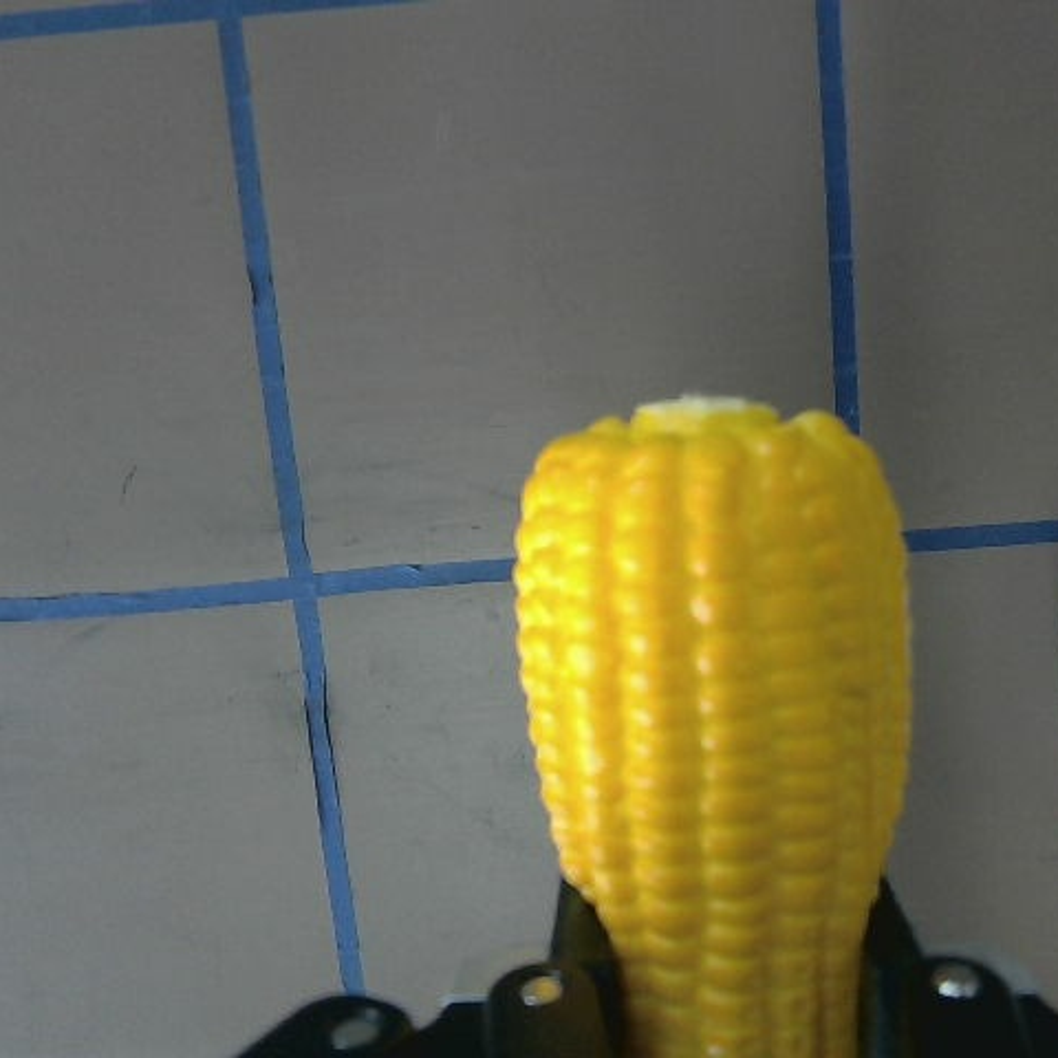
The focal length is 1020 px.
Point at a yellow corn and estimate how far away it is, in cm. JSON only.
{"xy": [710, 567], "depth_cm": 11.4}
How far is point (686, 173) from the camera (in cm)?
41.6
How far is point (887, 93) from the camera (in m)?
0.410
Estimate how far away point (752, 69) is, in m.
0.409
